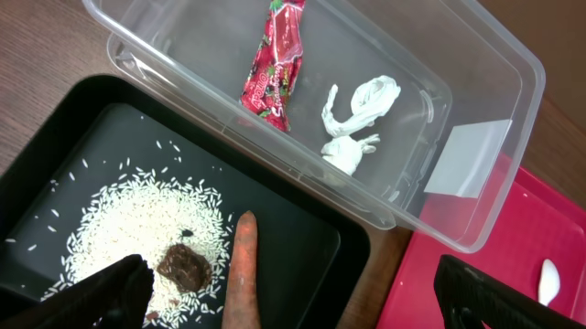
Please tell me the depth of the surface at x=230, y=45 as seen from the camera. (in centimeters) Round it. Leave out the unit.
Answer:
28
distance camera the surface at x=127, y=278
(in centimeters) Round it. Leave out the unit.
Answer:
8
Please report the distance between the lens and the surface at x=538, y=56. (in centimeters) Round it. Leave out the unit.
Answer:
41
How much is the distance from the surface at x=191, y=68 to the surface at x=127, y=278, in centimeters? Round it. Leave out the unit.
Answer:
22
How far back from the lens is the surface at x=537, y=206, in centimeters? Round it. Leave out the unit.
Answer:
39
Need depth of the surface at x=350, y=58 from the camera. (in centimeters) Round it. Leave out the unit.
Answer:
31
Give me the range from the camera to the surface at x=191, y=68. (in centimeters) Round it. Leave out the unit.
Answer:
27
